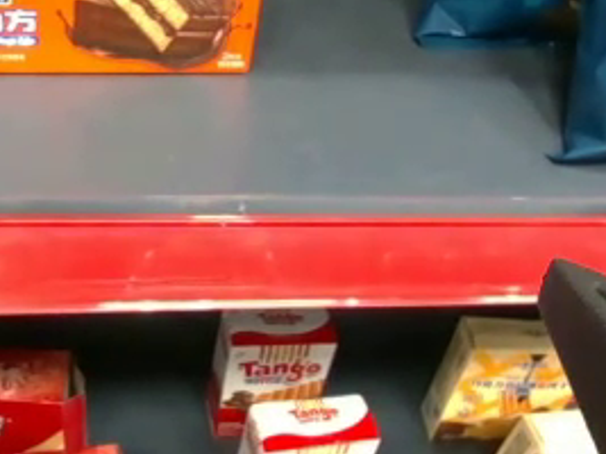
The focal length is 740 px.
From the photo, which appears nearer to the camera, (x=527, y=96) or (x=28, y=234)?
(x=28, y=234)

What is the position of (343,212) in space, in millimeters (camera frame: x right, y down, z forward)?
(15, -6, 306)

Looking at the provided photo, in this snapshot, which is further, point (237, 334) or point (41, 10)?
point (237, 334)

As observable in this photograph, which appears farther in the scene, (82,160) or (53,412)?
(53,412)

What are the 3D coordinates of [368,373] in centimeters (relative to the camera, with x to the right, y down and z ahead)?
(6.4, 14.7, 74.5)

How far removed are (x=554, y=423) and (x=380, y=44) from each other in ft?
1.152

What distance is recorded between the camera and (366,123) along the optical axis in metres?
0.362

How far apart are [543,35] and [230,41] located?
203 millimetres

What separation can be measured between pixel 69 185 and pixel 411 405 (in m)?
0.525

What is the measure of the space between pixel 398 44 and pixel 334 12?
4.6 cm

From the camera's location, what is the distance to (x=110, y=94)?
34.2cm

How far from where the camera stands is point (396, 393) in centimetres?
73.4

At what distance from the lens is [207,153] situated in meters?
0.316

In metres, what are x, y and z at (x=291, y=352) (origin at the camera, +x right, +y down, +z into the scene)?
(-0.011, 0.106, 0.619)

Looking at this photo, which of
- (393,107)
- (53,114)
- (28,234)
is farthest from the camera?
(393,107)

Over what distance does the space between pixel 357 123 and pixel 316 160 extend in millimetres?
43

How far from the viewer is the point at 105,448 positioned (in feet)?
1.668

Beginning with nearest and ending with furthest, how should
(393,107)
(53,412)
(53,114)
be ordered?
1. (53,114)
2. (393,107)
3. (53,412)

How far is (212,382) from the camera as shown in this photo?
2.142 feet

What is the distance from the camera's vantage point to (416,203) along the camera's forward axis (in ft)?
1.045

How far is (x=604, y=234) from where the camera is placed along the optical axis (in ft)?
1.127

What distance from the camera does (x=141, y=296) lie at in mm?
279

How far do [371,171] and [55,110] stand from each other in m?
0.141
